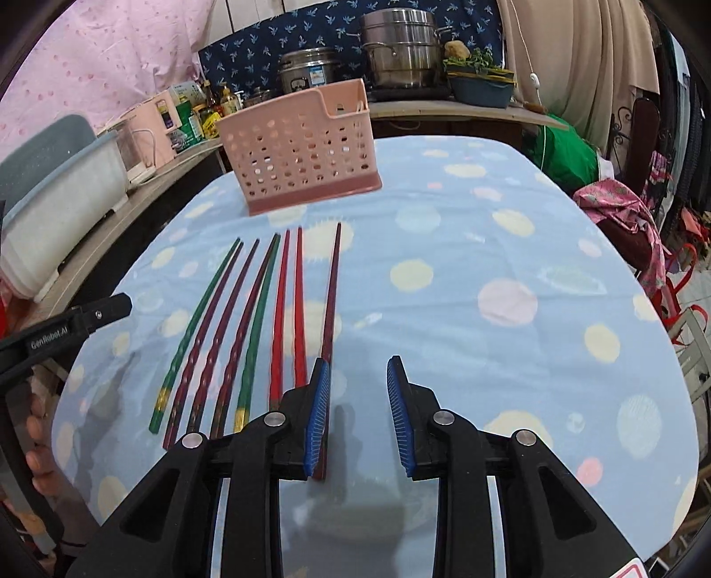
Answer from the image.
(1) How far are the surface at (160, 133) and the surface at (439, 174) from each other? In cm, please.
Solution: approximately 83.9 centimetres
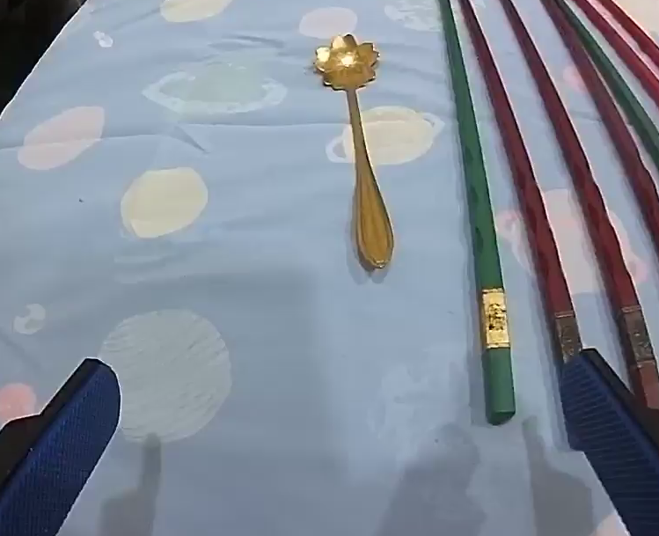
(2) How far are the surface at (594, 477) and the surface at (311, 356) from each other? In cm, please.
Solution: approximately 8.9 centimetres
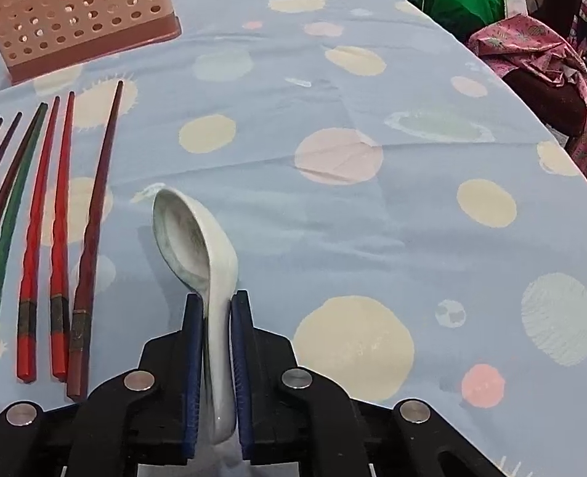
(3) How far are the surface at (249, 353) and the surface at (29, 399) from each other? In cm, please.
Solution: approximately 11.1 centimetres
